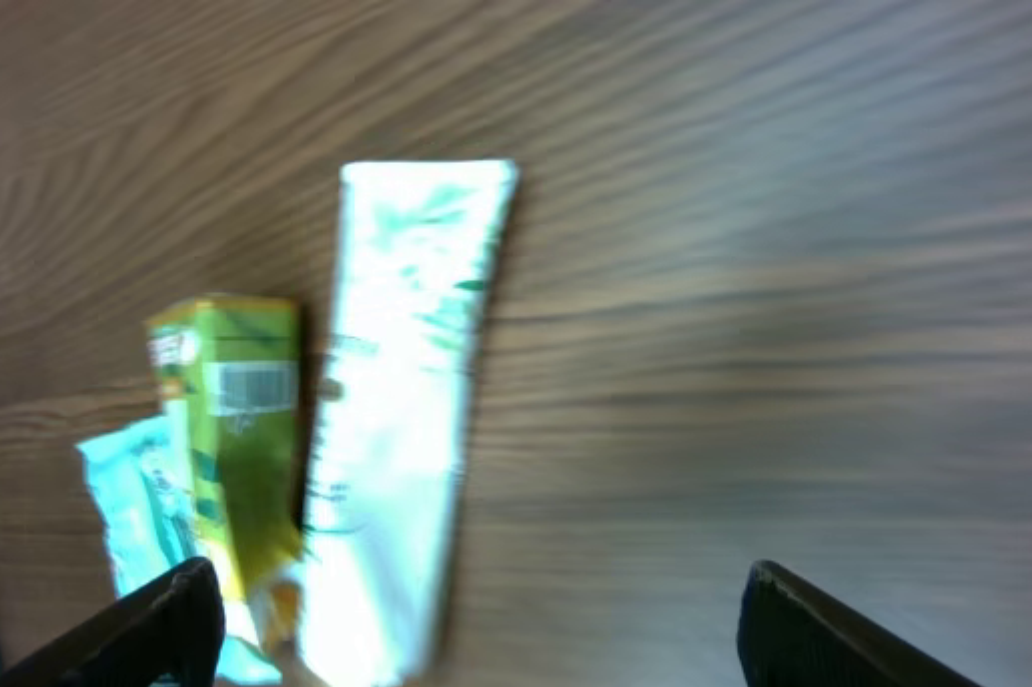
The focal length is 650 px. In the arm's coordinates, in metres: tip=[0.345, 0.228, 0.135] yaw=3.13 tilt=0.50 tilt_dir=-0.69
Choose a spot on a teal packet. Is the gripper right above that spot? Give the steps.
Teal packet: pixel (143, 499)
Spot straight below the gripper: (641, 413)
Error right in the image ≈ -0.213 m
Error up in the image ≈ -0.053 m
Image right, in the arm's axes = (cos(yaw), sin(yaw)) = (cos(3.13), sin(3.13)) = (-1.000, 0.012)
Image up, in the arm's axes = (-sin(yaw), cos(yaw)) = (-0.012, -1.000)
Move = error right · image right + error up · image up = -0.213 · (-1.000, 0.012) + (-0.053) · (-0.012, -1.000) = (0.214, 0.050) m
Goal = tip + move = (0.345, 0.228) + (0.214, 0.050) = (0.559, 0.278) m
Distance to move = √(0.214² + 0.050²) = 0.220 m
Lined up (within 0.02 m)? 0.220 ≥ 0.02, so no
